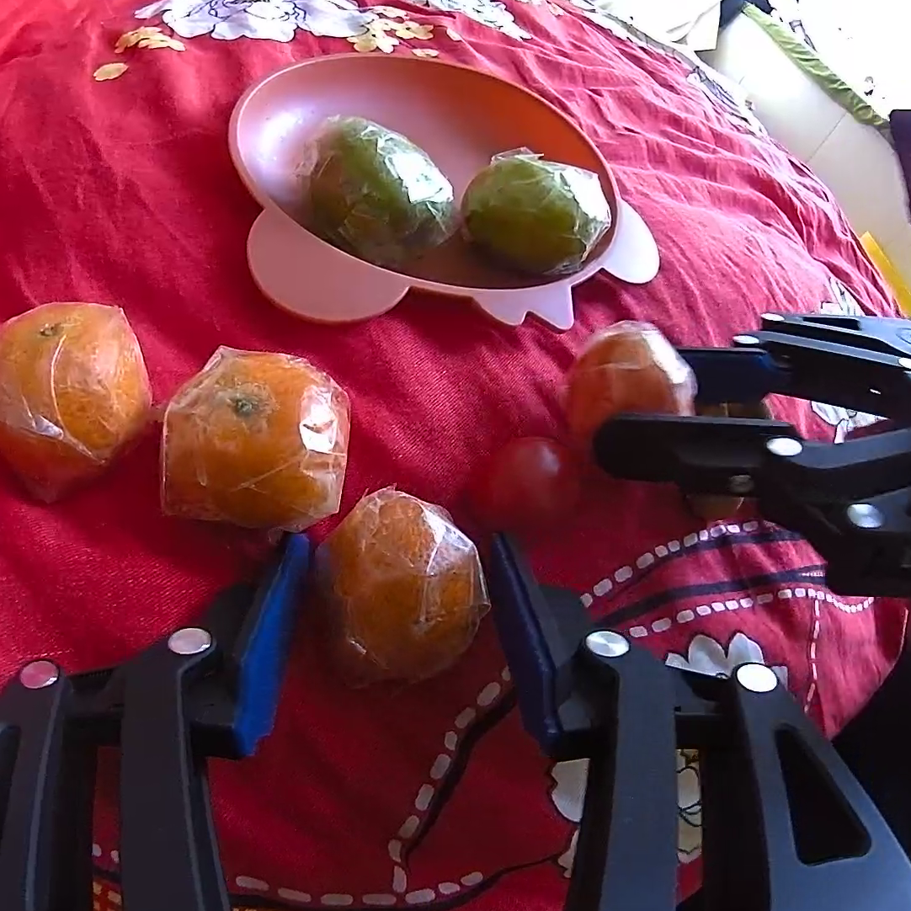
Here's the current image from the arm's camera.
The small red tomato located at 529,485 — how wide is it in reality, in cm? approximately 2.8 cm
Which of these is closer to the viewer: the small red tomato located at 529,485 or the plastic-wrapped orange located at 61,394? the plastic-wrapped orange
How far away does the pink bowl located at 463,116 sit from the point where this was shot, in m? approximately 0.203 m
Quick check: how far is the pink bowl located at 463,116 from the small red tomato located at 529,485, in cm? approximately 17.1 cm
